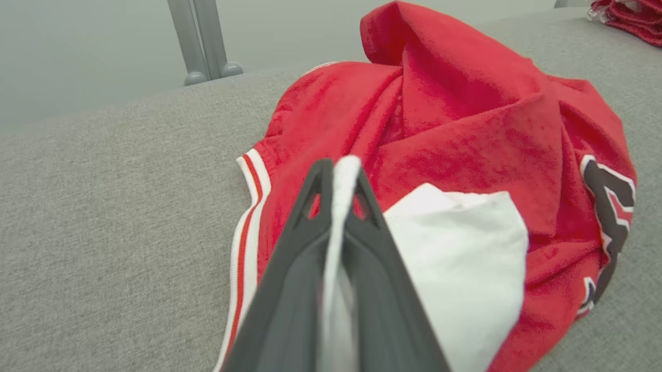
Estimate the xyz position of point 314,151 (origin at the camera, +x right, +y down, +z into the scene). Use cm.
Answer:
(-0.9, -1.9, 20.3)

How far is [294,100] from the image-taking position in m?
0.254

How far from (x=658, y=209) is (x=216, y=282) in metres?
0.259

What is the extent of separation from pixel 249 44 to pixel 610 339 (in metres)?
0.663

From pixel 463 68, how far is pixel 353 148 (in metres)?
0.079

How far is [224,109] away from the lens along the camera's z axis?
318 mm

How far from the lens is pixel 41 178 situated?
9.87 inches

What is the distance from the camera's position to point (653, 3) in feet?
1.329

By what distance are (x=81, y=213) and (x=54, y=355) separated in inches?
3.45

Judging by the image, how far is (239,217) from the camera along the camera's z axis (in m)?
0.221

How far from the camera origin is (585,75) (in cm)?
34.9

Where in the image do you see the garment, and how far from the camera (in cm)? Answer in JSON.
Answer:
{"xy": [487, 134], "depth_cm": 18.5}

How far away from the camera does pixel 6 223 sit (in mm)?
221

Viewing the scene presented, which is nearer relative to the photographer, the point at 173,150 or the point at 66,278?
the point at 66,278

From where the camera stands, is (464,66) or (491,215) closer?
(491,215)

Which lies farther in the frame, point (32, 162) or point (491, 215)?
point (32, 162)

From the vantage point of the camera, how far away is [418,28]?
0.768ft

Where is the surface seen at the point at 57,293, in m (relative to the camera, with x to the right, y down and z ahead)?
(-0.136, 0.054, 0.187)
